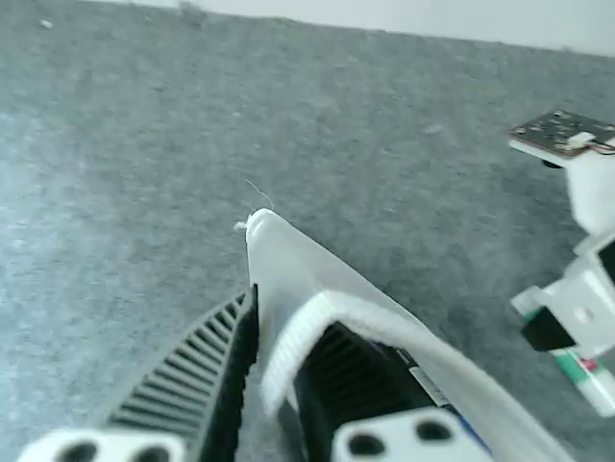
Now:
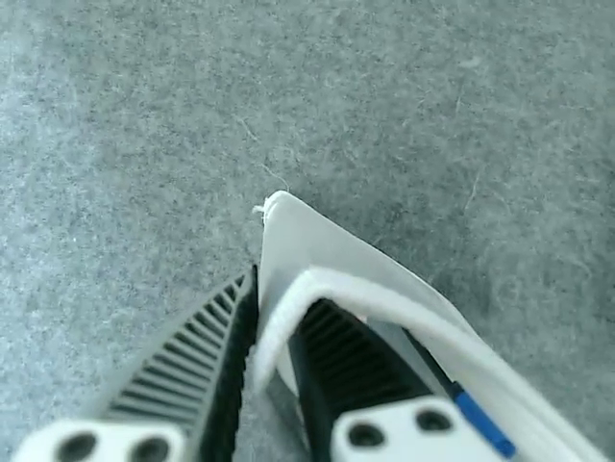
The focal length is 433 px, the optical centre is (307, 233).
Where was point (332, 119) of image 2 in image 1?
[324, 189]
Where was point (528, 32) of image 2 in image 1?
[479, 100]
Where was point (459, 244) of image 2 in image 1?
[460, 275]
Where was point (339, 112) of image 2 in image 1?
[329, 182]
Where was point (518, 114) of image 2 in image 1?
[486, 161]
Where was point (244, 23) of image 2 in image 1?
[241, 130]
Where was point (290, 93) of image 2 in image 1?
[285, 174]
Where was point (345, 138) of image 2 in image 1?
[337, 201]
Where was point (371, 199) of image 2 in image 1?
[369, 247]
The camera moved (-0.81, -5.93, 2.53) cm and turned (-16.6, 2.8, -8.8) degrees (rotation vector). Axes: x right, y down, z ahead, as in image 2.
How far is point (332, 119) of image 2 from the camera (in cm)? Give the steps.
In image 1: (324, 189)
Lens distortion: small
Without the rotation = (324, 189) rotated by (16.6, -2.8, 8.8) degrees = (320, 57)
Shift in y = 57 - 119 = -62 px
Pixels from centre = 57 - 233 = -176 px
Depth = (focal length * move down - pixels from centre * move ahead) / shift = (433 * (-5.93) - (-176) * 2.53) / (-62) = (-2567.69 - (-445.28)) / (-62) = -2122.41 / (-62) = 34.2 cm
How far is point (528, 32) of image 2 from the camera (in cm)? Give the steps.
In image 1: (479, 100)
Lens distortion: small
Without the rotation = (479, 100) rotated by (16.6, -2.8, 8.8) degrees = (507, -18)
Shift in y = -18 - 32 = -50 px
Pixels from centre = -18 - 233 = -251 px
Depth = (focal length * move down - pixels from centre * move ahead) / shift = (433 * (-5.93) - (-251) * 2.53) / (-50) = (-2567.69 - (-635.03)) / (-50) = -1932.66 / (-50) = 38.7 cm
